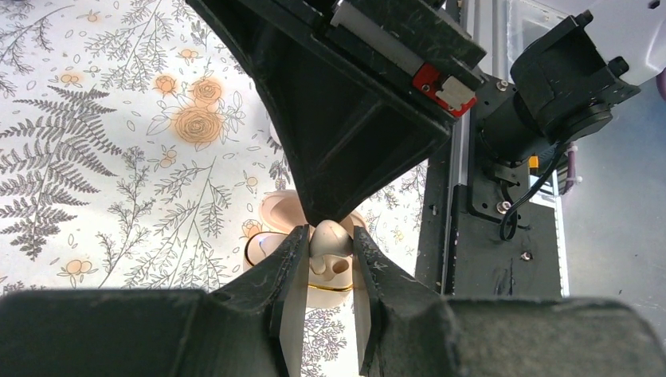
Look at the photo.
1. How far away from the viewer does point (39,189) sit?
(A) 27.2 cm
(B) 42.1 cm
A
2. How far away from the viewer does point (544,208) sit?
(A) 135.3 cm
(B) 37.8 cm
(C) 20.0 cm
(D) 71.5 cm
B
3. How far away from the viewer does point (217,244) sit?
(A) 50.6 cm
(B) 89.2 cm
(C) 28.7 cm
C
